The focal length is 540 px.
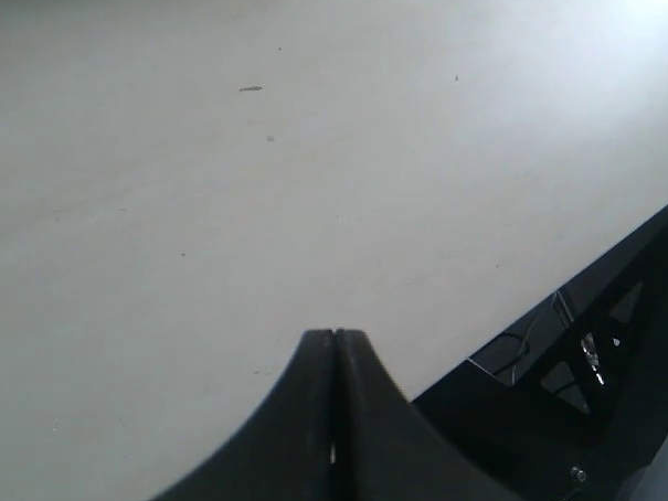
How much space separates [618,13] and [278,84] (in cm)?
30.6

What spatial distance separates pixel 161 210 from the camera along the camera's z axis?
29.9cm

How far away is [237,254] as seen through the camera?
31.1 cm

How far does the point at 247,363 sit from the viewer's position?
0.308m

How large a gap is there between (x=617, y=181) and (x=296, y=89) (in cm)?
26.4

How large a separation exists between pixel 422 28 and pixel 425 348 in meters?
0.218

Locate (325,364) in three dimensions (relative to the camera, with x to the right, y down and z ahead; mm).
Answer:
(-2, 21, 99)

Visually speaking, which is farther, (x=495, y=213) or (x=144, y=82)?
(x=495, y=213)

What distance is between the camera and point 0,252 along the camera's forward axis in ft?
0.885

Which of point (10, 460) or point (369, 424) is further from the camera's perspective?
point (10, 460)

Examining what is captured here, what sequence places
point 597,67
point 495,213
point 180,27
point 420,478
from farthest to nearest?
point 597,67 > point 495,213 > point 180,27 > point 420,478

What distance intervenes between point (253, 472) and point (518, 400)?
0.546 meters

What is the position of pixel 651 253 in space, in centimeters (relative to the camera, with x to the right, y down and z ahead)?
(26.3, 0.2, 45.4)

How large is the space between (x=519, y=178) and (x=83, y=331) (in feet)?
0.975

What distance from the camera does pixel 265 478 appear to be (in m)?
0.066

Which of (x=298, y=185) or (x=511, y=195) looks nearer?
(x=298, y=185)

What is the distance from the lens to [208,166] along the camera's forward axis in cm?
31.0

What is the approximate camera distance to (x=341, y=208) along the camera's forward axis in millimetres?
337

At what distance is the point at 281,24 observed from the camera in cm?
33.5

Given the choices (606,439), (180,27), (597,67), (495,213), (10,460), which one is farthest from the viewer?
(606,439)

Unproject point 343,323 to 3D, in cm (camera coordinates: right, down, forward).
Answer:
(0.6, 4.4, 33.1)

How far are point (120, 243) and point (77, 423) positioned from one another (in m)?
0.091

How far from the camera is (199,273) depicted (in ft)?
0.993
